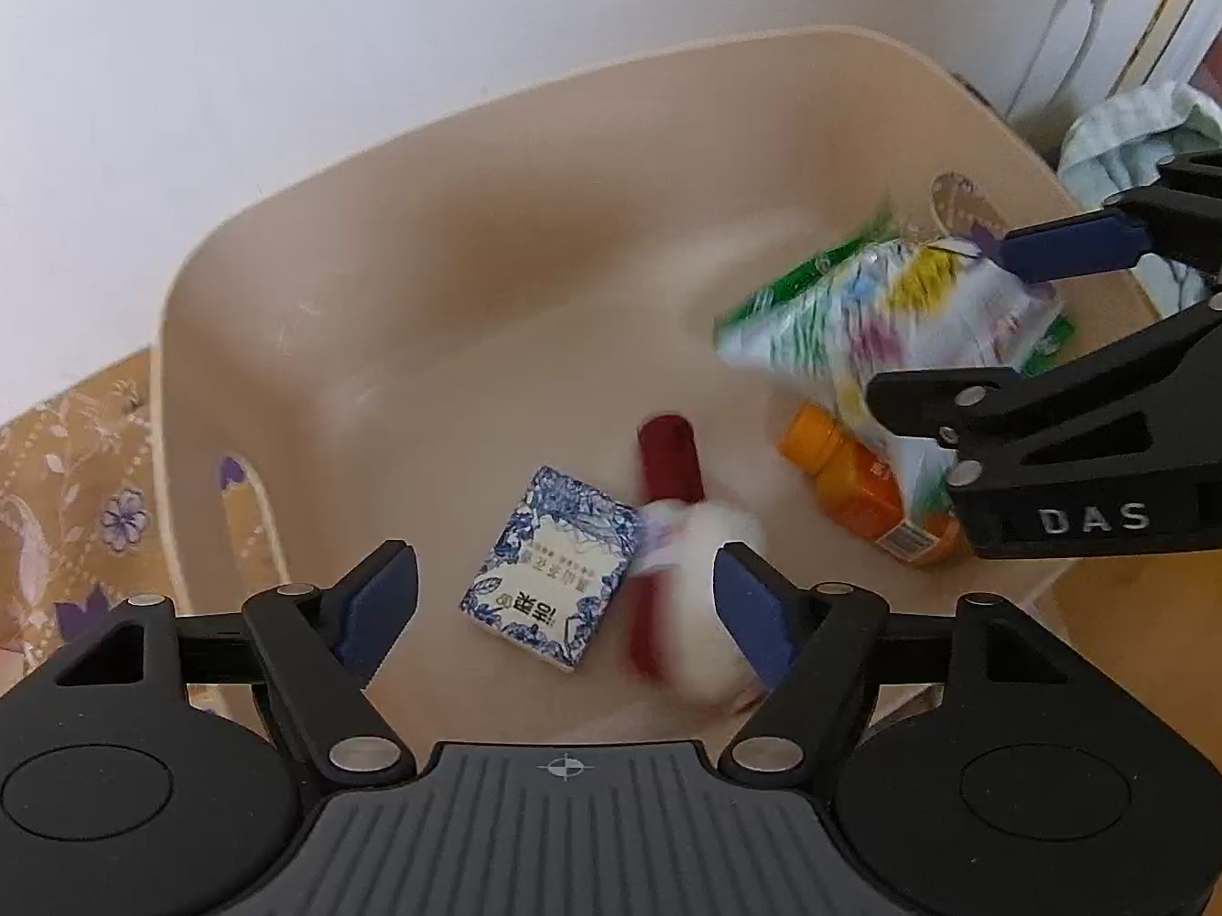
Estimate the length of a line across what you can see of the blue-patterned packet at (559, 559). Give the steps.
True size ≈ 5.9 cm
Opposite edges: (514, 643), (597, 490)
Size in the image = √((597 − 514)² + (643 − 490)²) = 174 px
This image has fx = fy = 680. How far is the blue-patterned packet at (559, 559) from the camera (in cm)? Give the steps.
Depth = focal length × true size ÷ size in the image = 680 × 5.9 ÷ 174 = 23.1 cm
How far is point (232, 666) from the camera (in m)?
0.09
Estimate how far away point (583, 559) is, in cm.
22.3
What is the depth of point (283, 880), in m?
0.04
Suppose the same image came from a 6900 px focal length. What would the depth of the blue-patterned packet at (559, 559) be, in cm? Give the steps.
Depth = focal length × true size ÷ size in the image = 6900 × 5.9 ÷ 174 = 234.0 cm
